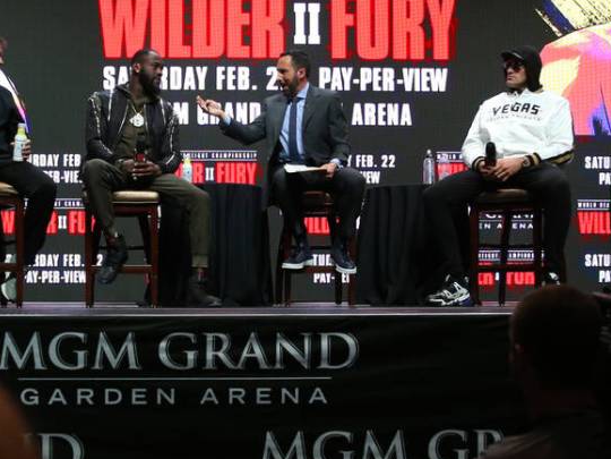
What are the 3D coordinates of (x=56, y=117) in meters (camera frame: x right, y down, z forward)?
(-1.69, -0.76, 7.30)

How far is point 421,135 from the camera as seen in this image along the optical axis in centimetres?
741

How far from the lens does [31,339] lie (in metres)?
3.67

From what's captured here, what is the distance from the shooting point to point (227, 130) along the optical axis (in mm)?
6015

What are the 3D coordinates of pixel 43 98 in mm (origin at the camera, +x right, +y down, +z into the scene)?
(-1775, -889, 7296)

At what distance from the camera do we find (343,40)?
739 cm

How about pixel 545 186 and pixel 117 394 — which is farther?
pixel 545 186

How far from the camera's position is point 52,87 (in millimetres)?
7296

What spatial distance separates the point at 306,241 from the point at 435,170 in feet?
4.00

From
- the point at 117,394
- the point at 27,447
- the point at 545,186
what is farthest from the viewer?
the point at 545,186

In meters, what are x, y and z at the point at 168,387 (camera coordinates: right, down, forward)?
(-0.47, 0.54, 3.72)

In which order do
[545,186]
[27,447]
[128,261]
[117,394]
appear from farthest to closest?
[128,261], [545,186], [117,394], [27,447]

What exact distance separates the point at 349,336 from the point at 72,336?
0.95 meters

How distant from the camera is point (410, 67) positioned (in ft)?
24.3

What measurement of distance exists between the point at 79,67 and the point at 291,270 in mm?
2690

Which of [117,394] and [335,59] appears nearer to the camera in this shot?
[117,394]

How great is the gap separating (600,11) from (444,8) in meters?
1.08

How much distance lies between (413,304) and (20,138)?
2116mm

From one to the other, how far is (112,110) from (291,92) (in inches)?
39.4

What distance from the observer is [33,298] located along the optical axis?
7.11 metres

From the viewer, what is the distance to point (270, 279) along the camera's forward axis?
581cm

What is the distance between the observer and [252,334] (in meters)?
3.72
